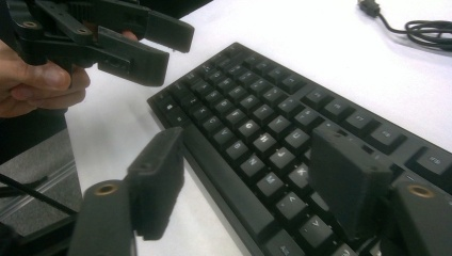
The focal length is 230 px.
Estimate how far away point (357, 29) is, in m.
0.268
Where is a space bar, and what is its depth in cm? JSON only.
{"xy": [253, 214], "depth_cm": 14.3}
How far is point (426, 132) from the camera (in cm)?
16.8
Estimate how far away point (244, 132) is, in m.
0.184
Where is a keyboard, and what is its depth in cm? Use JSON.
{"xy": [248, 108], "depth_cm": 20.0}
